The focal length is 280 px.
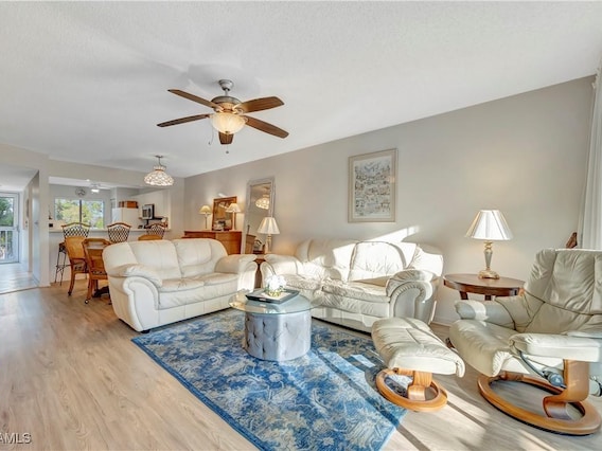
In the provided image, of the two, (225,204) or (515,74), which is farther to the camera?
(225,204)

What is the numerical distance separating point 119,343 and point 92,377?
2.06 ft

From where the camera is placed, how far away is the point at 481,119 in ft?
10.1

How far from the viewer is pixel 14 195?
8252 mm

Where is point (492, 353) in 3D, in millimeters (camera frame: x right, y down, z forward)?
(1142, 762, 1676)

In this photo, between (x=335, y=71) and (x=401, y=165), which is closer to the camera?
(x=335, y=71)

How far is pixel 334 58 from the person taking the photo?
2158 mm

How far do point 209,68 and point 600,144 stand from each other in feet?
10.2

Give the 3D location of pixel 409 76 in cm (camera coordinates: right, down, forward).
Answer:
(95, -131, 246)

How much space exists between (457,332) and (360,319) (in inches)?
43.7

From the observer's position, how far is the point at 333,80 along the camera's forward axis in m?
2.50

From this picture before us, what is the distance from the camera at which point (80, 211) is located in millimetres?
9108

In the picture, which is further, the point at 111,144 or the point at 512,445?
the point at 111,144

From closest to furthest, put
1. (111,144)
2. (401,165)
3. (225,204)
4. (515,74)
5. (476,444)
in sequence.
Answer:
(476,444) < (515,74) < (401,165) < (111,144) < (225,204)

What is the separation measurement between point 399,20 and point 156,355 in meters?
3.17

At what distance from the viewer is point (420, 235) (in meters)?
3.51

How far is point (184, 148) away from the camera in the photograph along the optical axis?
4.72 metres

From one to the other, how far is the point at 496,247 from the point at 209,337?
10.4 ft

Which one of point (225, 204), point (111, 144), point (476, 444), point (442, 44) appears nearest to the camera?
point (476, 444)

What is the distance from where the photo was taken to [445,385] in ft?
6.89

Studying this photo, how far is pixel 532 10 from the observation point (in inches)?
67.5

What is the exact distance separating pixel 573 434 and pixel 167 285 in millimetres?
3445

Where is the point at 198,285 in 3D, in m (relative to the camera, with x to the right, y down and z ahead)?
(-1.22, 0.72, 3.30)
